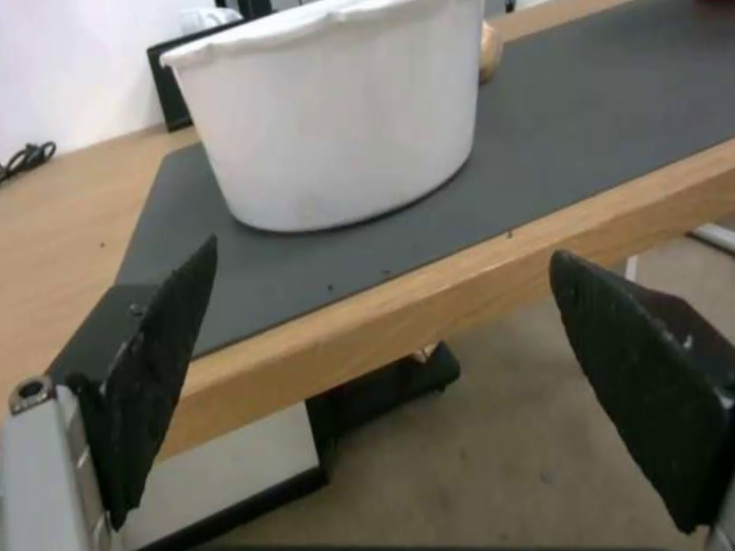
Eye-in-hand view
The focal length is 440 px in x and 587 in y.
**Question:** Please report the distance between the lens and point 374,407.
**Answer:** 119 centimeters.

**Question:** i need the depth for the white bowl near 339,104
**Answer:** The white bowl near 339,104 sits about 22 centimeters away.

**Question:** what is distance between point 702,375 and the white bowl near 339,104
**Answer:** The distance is about 18 centimeters.

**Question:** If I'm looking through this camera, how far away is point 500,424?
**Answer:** It's about 115 centimeters away.

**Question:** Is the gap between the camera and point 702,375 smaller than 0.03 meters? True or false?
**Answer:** false

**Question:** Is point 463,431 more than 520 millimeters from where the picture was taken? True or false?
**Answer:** true

